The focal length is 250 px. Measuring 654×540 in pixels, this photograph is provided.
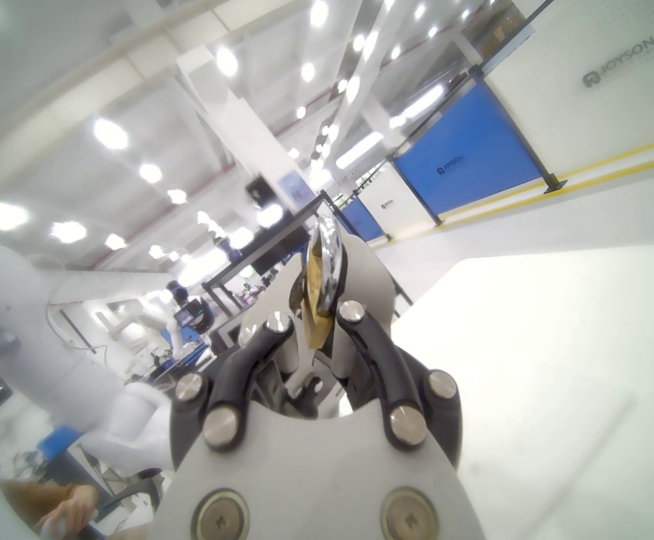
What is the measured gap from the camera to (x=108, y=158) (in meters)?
2.955

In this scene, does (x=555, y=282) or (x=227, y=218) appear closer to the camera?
(x=555, y=282)

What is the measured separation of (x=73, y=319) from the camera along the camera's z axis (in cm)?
406.7

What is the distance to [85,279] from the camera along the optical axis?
4.184m

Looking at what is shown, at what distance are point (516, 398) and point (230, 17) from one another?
3505 millimetres

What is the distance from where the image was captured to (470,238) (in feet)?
7.546

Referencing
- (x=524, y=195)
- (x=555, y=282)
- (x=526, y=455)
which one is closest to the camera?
(x=526, y=455)

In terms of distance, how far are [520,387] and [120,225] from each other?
17.606 feet

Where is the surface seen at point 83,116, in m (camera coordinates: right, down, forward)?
(-2.212, -1.313, 2.098)

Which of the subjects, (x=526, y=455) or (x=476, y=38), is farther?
(x=476, y=38)

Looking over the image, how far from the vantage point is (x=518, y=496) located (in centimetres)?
19.9

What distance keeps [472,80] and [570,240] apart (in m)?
1.493

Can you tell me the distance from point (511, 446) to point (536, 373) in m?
0.100

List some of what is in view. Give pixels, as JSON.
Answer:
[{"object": "padlock", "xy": [313, 299]}]

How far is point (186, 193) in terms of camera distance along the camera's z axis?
14.914 ft

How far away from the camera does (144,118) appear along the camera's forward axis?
9.267ft

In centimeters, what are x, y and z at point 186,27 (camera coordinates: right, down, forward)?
(-133.5, -226.8, 224.6)

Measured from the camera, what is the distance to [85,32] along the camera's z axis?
1850 mm
